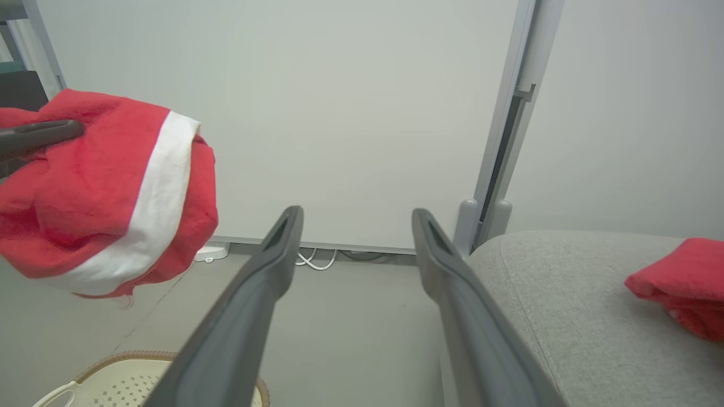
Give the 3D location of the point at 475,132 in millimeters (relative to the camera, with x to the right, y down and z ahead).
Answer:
(244, -144, 580)

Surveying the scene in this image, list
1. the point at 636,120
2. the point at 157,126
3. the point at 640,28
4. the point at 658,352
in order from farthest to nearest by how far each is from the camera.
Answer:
the point at 636,120 → the point at 640,28 → the point at 658,352 → the point at 157,126

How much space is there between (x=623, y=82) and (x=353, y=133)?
21.15 inches

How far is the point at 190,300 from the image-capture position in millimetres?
683

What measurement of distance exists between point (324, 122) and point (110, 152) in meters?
0.466

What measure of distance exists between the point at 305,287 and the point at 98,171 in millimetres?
629

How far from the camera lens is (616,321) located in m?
0.231

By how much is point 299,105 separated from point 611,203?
749 mm

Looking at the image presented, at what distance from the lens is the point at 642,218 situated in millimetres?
638

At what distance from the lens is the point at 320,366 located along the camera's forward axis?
0.553 m

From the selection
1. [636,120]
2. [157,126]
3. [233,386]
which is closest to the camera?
[233,386]

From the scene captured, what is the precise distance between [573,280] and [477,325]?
0.298 meters

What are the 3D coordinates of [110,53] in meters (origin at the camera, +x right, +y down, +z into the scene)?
(-0.533, -0.314, 0.565)

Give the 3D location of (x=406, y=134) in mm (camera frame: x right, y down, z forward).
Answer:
(101, -143, 595)

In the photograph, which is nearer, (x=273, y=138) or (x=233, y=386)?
(x=233, y=386)

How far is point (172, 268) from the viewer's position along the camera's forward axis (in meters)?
0.190

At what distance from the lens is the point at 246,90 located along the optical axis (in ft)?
1.896

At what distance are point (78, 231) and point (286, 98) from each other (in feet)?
1.626

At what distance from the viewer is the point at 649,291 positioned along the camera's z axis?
0.220 meters

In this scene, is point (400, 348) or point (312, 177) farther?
point (312, 177)

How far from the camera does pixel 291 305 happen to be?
67.8 cm

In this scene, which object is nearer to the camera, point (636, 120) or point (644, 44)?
point (644, 44)

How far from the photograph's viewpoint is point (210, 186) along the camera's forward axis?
199 mm
